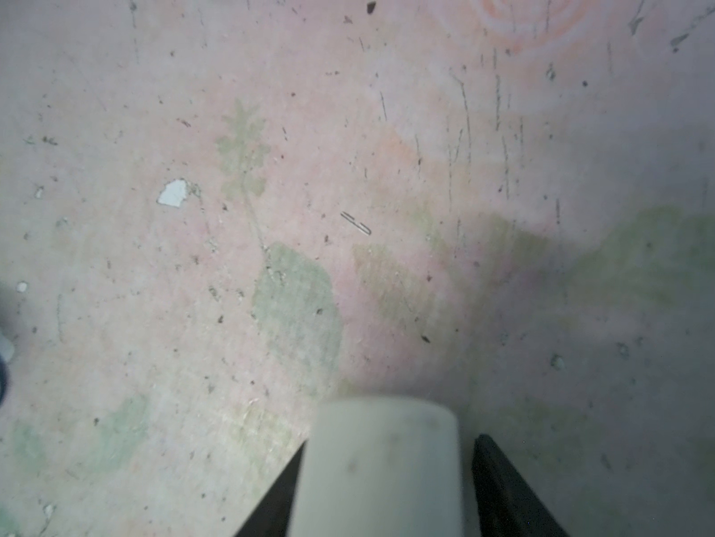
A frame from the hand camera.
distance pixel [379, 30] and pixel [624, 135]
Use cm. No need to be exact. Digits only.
9
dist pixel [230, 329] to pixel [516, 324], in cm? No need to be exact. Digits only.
10
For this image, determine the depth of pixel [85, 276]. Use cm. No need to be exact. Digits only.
13
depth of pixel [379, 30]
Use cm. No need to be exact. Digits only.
11
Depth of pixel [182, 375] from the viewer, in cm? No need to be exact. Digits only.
12
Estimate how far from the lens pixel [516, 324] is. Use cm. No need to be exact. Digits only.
9
